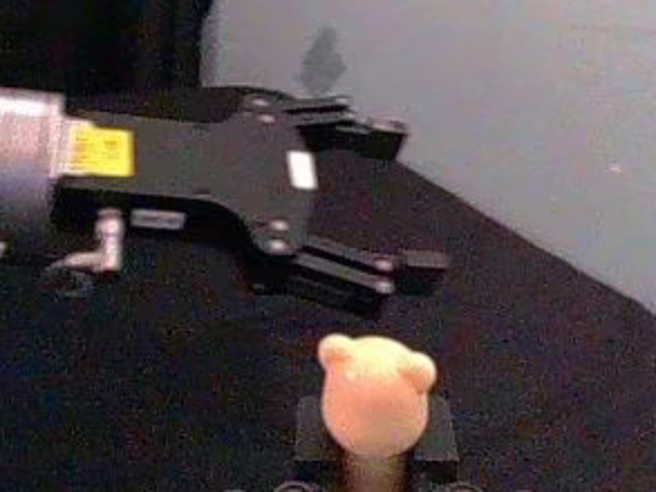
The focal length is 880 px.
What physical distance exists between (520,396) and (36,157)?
0.920 ft

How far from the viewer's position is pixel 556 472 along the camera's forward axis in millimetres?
421

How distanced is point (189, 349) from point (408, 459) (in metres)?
0.335

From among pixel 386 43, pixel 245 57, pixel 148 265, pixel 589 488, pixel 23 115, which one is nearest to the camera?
pixel 23 115

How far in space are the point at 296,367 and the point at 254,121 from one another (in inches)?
6.18

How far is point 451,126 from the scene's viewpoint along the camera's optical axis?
0.686 m

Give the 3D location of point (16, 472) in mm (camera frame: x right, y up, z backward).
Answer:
(-130, -94, -382)

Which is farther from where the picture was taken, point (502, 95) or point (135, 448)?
point (502, 95)

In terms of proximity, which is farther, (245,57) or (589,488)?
(245,57)

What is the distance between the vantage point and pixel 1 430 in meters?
0.402

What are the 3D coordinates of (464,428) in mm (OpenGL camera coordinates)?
(67, -88, -443)

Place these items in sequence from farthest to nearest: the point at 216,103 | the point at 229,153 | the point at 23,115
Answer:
the point at 216,103
the point at 229,153
the point at 23,115

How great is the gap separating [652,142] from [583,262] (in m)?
0.101

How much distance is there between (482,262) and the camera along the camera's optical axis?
23.39 inches

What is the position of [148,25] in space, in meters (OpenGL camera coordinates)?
(-0.190, 0.235, -0.918)

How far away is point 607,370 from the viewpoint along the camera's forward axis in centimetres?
49.5

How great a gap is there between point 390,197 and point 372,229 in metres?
0.054

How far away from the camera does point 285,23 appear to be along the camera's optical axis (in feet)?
2.799

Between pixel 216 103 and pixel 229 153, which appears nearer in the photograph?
pixel 229 153

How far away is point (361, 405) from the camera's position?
0.472ft

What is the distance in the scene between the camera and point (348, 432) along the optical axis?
14.6 centimetres

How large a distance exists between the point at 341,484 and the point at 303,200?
7.77 inches

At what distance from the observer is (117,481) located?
0.384 meters
